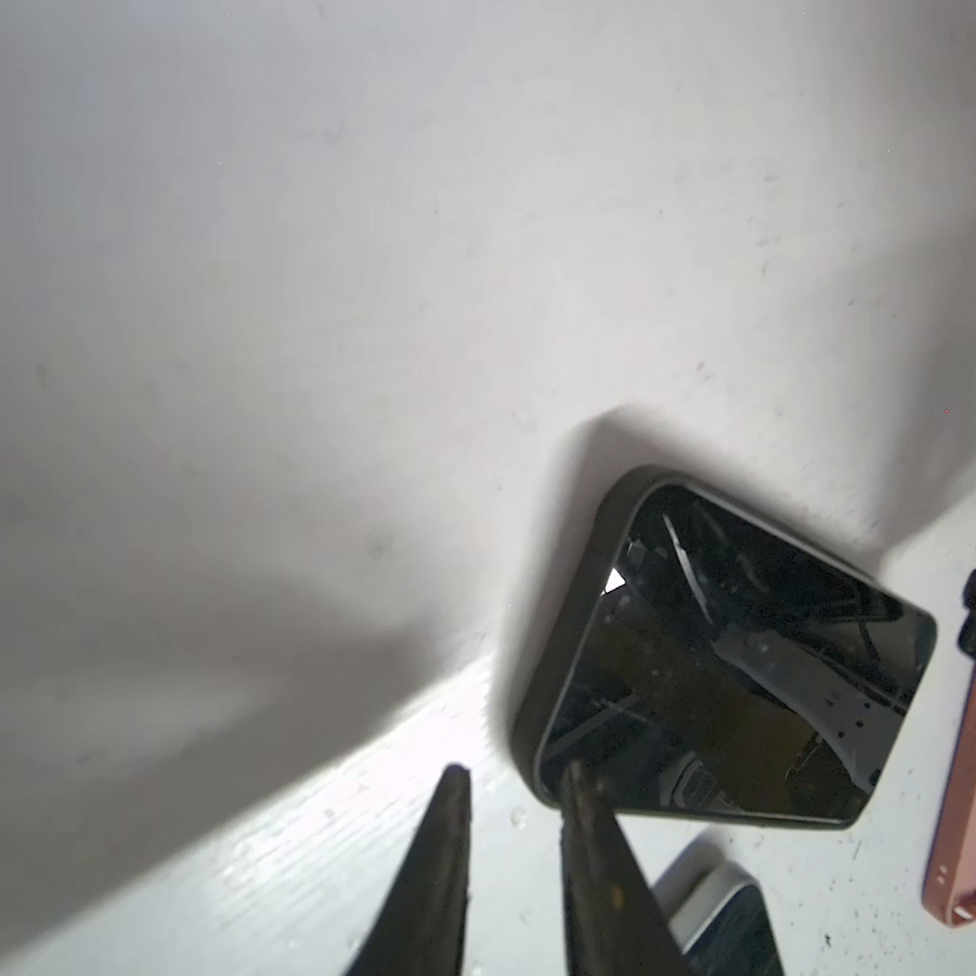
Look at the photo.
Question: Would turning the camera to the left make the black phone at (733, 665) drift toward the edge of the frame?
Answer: Yes.

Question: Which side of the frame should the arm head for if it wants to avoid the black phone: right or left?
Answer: Left.

